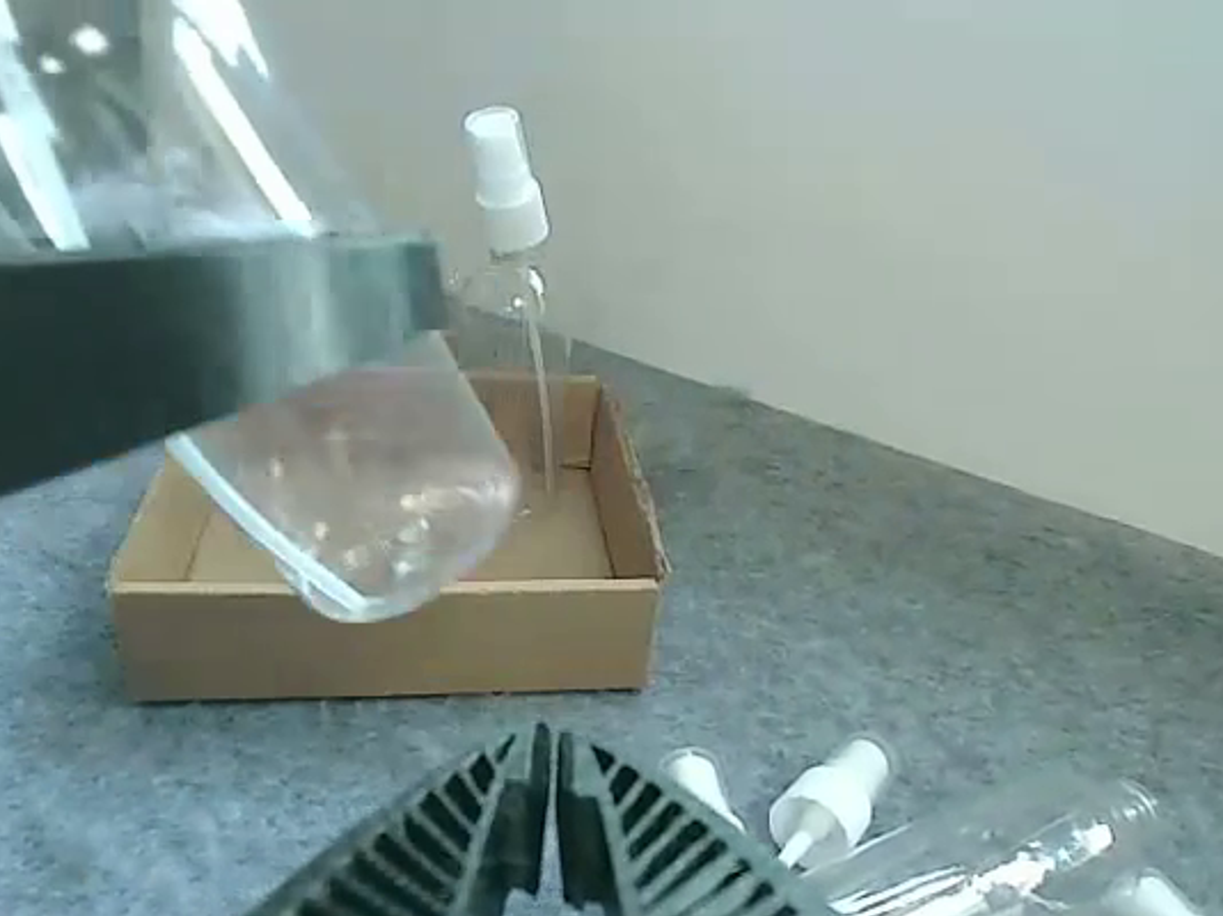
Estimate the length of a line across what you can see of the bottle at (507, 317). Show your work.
Physical size ≈ 15.1 cm
Endpoints: (473, 112), (540, 507)
Size in the image = √((540 - 473)² + (507 - 112)²) = 401 px
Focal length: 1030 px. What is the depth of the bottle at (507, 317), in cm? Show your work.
Depth = focal length × physical size / size in the image = 1030 × 15.1 / 401 = 38.8 cm
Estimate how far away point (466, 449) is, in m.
0.15
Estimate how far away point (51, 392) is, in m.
0.09
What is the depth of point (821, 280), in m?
0.48
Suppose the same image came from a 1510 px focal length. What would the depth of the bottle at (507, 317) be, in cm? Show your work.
Depth = focal length × physical size / size in the image = 1510 × 15.1 / 401 = 56.9 cm
